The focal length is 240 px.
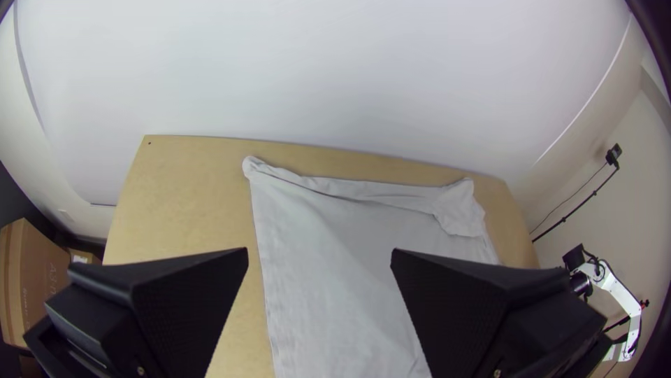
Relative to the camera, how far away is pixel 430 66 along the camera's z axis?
0.414 meters

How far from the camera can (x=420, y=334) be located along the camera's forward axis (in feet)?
0.249

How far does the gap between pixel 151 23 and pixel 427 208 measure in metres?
0.693

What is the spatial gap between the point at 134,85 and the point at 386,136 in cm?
58.7

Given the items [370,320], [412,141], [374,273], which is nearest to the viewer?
[370,320]

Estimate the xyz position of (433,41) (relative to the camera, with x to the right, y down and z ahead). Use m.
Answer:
(0.216, -0.288, 0.360)

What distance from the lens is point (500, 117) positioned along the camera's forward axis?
538 millimetres

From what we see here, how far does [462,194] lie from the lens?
2.007 feet

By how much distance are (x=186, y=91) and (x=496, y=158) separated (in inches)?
37.83

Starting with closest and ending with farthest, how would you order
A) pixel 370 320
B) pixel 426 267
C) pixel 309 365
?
pixel 426 267
pixel 309 365
pixel 370 320

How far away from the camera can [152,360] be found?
0.038 m

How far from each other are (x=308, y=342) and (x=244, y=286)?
131 mm

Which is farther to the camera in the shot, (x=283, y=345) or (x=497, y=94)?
(x=497, y=94)

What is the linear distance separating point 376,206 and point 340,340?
285 mm

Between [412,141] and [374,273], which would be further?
[412,141]

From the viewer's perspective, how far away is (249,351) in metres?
0.284

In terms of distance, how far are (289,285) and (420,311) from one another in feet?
1.029

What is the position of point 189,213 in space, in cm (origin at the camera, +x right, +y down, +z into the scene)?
(-22.7, 3.7, 37.8)

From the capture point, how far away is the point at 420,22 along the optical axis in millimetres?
326

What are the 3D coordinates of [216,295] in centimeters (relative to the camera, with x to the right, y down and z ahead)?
(-3.7, 3.7, 7.5)

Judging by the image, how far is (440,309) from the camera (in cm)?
6.6

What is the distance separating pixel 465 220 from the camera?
57.0 centimetres

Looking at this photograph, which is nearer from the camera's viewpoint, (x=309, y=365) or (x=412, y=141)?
(x=309, y=365)
